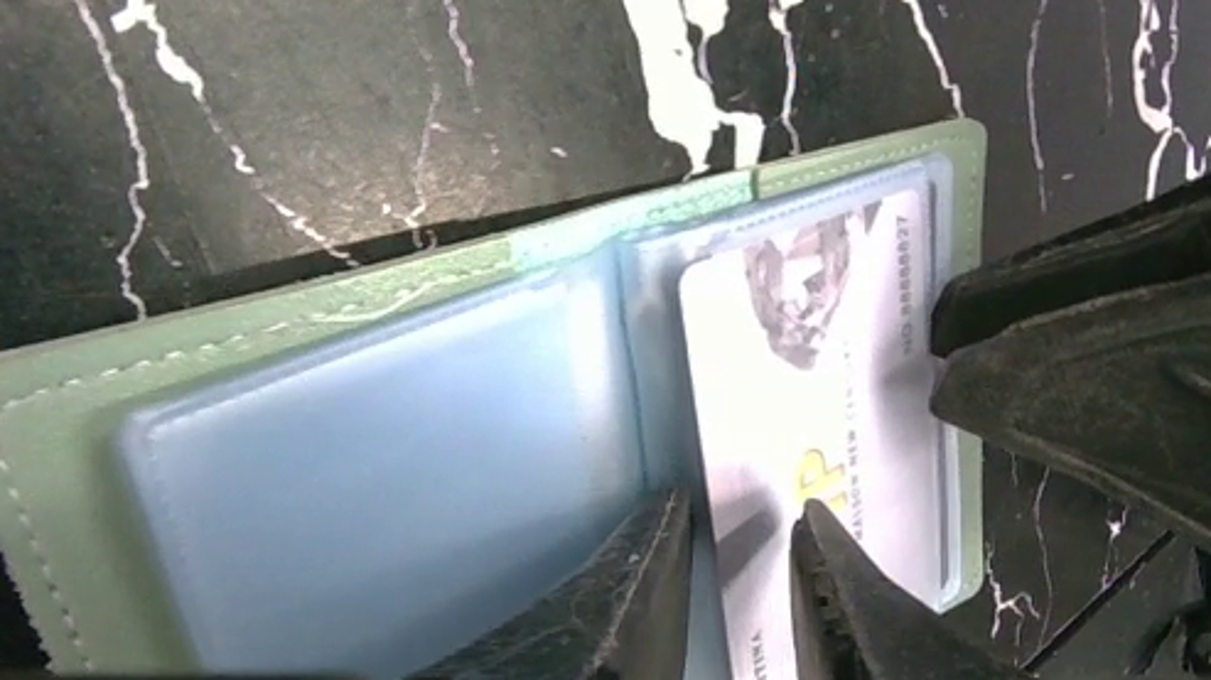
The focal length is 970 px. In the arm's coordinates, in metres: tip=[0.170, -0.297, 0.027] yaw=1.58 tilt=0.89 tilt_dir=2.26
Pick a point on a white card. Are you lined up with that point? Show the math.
White card: pixel (829, 396)
Where the gripper would land if lowered straight down: (723, 514)
Offset right in the image ≈ 0.022 m
Offset up in the image ≈ 0.015 m
Image right, in the arm's axes = (cos(yaw), sin(yaw)) = (cos(1.58), sin(1.58)) = (-0.009, 1.000)
Image up, in the arm's axes = (-sin(yaw), cos(yaw)) = (-1.000, -0.009)
Move = offset right × image right + offset up × image up = 0.022 × (-0.009, 1.000) + 0.015 × (-1.000, -0.009) = (-0.015, 0.022) m
Goal = tip + move = (0.170, -0.297) + (-0.015, 0.022) = (0.155, -0.275) m
Distance to move = √((-0.015)² + 0.022²) = 0.027 m
Lined up (within 0.02 m)? 0.027 ≥ 0.02, so no
